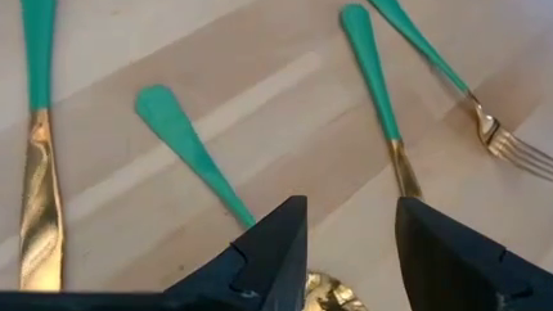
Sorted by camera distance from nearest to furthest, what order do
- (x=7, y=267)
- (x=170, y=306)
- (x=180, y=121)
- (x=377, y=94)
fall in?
(x=170, y=306)
(x=7, y=267)
(x=180, y=121)
(x=377, y=94)

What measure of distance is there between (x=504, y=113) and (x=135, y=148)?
279 millimetres

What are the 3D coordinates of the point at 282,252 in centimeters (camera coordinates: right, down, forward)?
(0.1, 1.7, 7.4)

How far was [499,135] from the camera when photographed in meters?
0.32

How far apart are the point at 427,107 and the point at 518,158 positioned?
0.306 ft

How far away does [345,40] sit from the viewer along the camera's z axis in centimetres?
28.7

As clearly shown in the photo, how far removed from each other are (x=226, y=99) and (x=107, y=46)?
2.84 inches

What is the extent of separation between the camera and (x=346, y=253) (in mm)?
261

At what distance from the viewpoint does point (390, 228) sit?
0.27 meters

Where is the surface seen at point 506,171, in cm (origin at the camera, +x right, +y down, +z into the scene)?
(18.0, 1.3, 31.5)

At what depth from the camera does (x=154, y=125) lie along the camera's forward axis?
23.7cm

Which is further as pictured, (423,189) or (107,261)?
(423,189)

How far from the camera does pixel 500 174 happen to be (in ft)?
1.03

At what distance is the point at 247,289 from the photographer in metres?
0.06

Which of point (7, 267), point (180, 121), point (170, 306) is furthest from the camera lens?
point (180, 121)

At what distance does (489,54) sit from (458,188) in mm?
120

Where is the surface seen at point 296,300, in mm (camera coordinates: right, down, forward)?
(4, 31, 89)

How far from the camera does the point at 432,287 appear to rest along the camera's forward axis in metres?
0.08

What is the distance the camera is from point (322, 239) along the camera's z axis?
0.845 feet

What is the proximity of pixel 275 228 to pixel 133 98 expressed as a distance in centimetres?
17.6

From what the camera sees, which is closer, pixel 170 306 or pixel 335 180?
pixel 170 306

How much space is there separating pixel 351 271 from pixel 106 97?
0.18 m

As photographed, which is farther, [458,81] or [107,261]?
[458,81]
